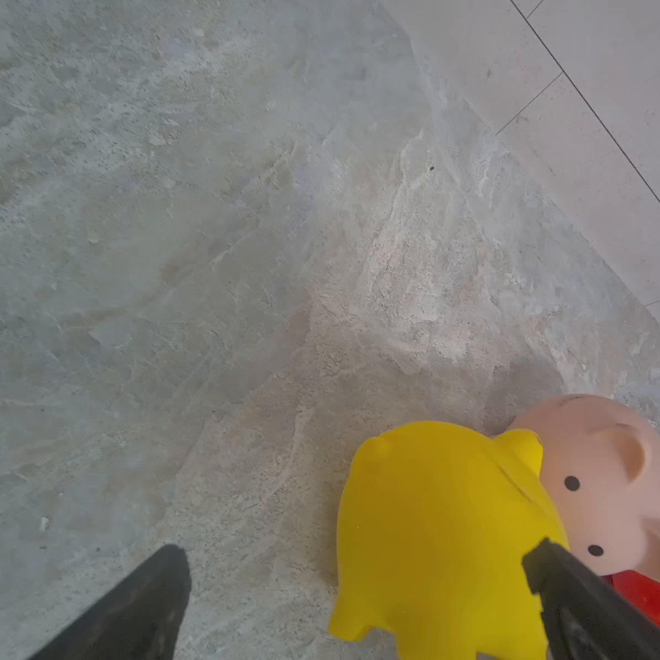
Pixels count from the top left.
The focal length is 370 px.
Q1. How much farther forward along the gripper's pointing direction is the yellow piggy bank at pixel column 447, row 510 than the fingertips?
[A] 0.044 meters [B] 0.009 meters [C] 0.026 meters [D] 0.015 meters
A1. A

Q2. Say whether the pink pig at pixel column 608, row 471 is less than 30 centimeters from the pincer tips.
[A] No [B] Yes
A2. B

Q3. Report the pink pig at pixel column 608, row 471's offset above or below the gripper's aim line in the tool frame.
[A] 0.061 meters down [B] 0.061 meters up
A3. A

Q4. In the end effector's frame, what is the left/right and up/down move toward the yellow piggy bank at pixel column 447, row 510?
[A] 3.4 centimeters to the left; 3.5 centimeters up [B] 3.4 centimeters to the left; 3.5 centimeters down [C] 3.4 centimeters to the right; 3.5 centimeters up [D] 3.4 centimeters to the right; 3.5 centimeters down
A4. D

